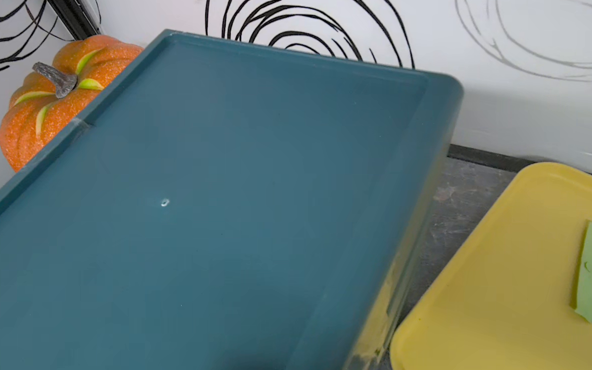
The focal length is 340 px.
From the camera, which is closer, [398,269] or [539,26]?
[398,269]

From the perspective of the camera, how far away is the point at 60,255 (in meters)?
0.138

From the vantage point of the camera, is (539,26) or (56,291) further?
(539,26)

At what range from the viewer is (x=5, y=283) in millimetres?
134

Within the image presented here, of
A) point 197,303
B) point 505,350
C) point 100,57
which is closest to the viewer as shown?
point 197,303

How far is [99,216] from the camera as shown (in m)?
0.147

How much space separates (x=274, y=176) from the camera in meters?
0.140

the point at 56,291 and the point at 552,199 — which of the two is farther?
the point at 552,199

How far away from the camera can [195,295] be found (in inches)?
4.48

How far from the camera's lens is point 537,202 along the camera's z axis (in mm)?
345

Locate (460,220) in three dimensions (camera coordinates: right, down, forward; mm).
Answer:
(170, 36, 355)

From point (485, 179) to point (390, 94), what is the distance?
280 millimetres

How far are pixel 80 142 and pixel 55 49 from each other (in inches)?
22.23

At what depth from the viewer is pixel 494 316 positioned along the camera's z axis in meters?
0.292

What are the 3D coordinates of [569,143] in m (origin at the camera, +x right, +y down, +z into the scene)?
(0.288, -0.038, 0.375)

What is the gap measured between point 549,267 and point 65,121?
512 mm

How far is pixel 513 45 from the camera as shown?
343mm

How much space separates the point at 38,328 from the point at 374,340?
0.415ft

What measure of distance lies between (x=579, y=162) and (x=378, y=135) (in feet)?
1.181

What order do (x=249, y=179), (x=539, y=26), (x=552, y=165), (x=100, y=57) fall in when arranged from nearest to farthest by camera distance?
(x=249, y=179)
(x=539, y=26)
(x=552, y=165)
(x=100, y=57)

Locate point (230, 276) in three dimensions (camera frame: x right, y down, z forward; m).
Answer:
(-0.024, 0.031, 0.116)

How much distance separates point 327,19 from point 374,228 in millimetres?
358

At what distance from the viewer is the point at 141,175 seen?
157 mm
